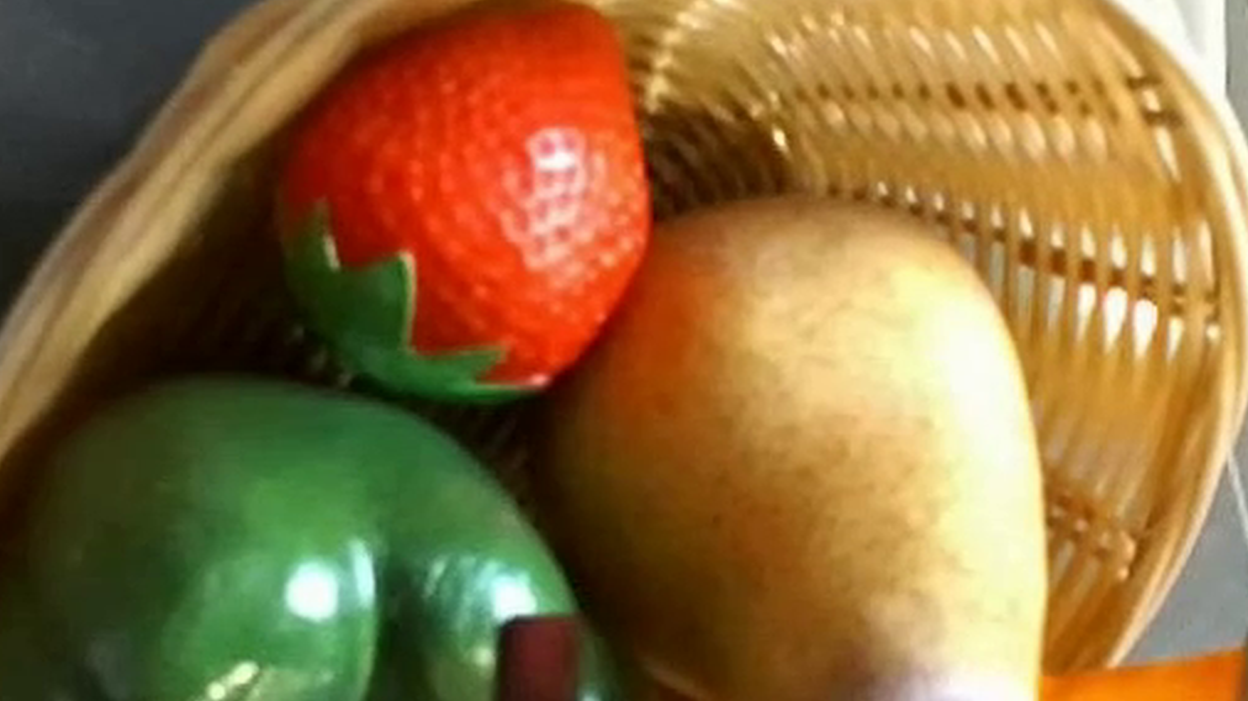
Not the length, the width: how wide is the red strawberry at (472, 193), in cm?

4.1 centimetres or so.

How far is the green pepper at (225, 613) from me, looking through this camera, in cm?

Roughly 17.8 centimetres.

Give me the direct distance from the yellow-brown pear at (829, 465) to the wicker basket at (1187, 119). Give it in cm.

The distance is about 5.6 centimetres.

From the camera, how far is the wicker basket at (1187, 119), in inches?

It's 7.9 inches away.

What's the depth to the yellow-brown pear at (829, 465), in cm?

About 19.8 centimetres.

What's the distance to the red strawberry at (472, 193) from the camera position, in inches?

It's 7.4 inches away.

